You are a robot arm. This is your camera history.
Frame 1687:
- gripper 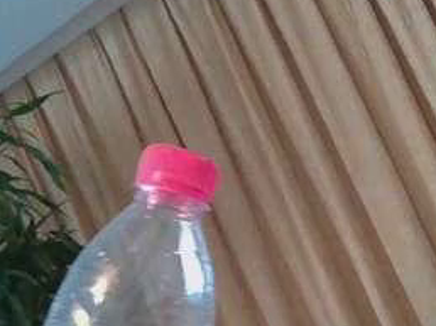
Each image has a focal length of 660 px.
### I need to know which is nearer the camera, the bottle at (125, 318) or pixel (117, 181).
The bottle at (125, 318).

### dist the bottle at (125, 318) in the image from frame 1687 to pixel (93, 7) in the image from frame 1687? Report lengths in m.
2.53 meters.

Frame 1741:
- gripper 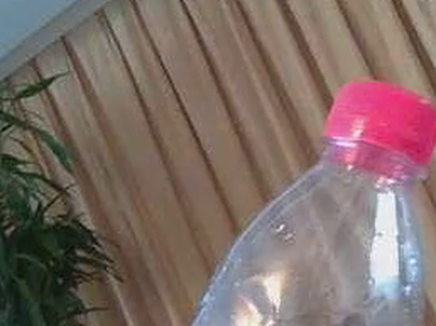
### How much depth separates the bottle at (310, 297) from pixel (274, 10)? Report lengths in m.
2.29 meters.

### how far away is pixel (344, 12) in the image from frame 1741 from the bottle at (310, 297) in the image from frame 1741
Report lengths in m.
2.29 meters.

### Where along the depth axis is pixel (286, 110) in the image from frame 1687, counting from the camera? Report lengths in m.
2.45 meters.

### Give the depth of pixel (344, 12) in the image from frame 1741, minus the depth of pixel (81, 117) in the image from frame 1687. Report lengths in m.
-0.49 meters.

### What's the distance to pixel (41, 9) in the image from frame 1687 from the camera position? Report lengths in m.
2.40 meters.

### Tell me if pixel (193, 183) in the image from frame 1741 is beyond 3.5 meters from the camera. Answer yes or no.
No.

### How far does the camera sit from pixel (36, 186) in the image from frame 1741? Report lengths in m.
2.40 meters.

